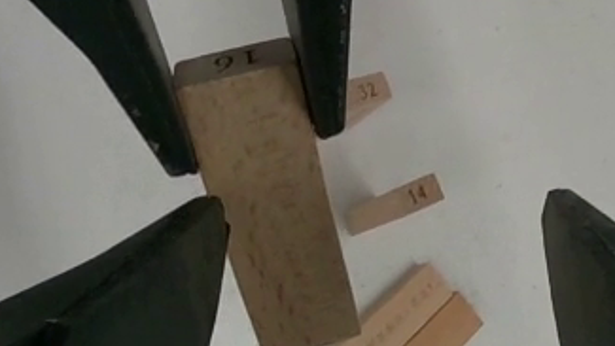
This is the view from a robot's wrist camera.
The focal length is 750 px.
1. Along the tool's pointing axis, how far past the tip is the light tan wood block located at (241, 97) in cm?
1.8 cm
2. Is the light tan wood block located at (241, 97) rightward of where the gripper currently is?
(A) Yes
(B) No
B
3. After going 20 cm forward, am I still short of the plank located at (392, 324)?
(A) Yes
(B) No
B
